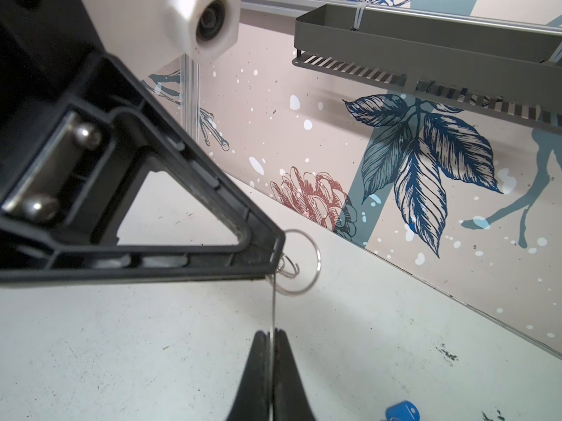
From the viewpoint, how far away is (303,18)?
39.2cm

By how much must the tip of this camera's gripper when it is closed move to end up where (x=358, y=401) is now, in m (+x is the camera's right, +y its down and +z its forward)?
(0.104, 0.182, 0.219)

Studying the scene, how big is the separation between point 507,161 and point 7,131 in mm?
596

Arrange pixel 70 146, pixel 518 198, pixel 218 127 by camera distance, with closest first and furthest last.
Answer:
pixel 70 146 → pixel 518 198 → pixel 218 127

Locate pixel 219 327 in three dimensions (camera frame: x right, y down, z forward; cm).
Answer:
(-9.1, 16.1, 34.8)

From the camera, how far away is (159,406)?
10.35 inches

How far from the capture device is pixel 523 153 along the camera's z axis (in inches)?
16.35

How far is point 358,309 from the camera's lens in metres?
0.43

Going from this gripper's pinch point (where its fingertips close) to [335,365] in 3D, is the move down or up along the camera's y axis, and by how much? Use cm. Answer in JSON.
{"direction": "down", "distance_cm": 15.8}

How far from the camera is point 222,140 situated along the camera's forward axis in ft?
2.45

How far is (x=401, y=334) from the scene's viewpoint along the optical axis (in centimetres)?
40.9

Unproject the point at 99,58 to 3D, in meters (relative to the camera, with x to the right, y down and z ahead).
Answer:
(-0.052, -0.041, 0.064)

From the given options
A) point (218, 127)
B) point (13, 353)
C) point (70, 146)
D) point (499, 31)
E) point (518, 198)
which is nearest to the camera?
point (70, 146)

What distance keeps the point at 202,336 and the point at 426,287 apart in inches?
18.00

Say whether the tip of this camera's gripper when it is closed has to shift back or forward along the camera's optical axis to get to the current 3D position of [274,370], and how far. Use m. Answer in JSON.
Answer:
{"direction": "back", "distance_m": 0.021}

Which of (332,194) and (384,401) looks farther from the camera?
(332,194)

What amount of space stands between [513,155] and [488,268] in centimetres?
21.1

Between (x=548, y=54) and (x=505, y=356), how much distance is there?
1.436 ft

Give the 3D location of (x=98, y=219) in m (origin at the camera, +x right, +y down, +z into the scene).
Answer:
(-0.058, 0.002, 0.072)

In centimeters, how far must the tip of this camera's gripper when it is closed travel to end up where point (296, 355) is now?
28.7

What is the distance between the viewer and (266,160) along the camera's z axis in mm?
686

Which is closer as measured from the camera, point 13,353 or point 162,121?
point 162,121

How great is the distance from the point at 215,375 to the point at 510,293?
56.8cm

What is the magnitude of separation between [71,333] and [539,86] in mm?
620

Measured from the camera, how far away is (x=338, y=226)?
25.02 inches

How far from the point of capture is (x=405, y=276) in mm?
531

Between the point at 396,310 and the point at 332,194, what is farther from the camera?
the point at 332,194
